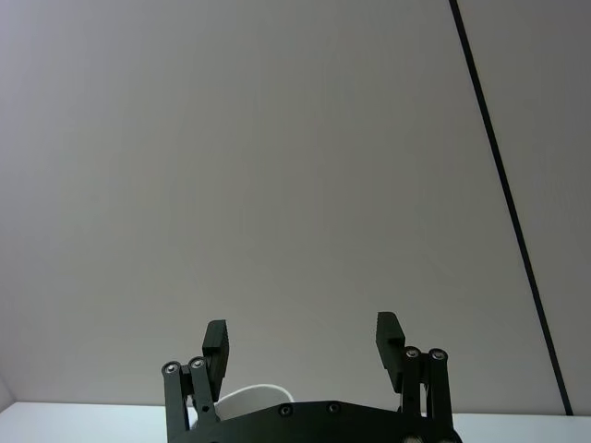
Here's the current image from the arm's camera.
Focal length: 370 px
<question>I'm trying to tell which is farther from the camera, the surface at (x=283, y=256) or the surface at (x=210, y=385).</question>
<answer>surface at (x=283, y=256)</answer>
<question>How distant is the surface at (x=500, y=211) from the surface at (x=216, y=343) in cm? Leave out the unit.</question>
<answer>22.1</answer>
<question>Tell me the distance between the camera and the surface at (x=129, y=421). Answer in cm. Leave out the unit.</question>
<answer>51.9</answer>
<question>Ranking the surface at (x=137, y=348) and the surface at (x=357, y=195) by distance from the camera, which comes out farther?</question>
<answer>surface at (x=137, y=348)</answer>
